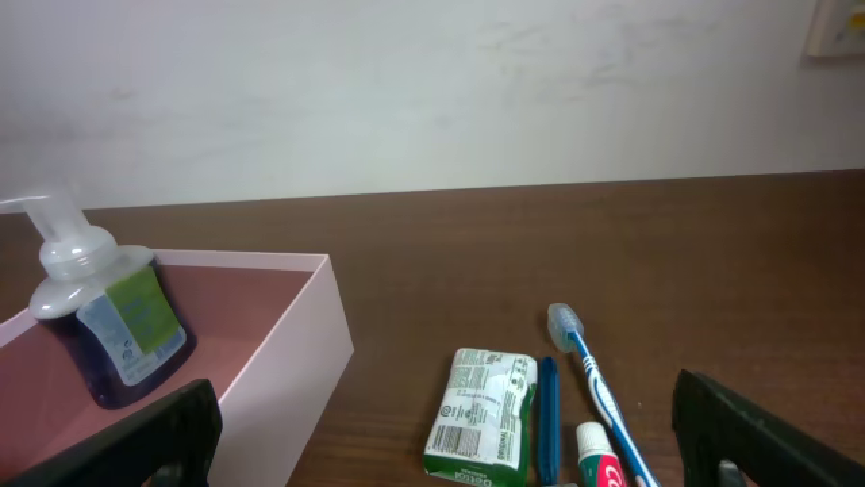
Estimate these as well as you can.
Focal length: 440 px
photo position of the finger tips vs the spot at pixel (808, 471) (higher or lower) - higher
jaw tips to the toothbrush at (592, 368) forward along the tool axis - 6 inches
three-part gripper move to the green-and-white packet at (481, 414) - right: 1 inch, down: 5 inches, forward: 5 inches
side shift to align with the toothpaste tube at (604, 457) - right: 4 inches
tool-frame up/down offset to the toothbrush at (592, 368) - down: 5 inches
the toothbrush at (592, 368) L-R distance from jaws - right: 4 inches
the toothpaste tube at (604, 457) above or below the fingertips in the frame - below
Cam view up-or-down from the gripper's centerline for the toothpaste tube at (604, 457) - down
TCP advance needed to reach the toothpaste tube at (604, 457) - 4 inches
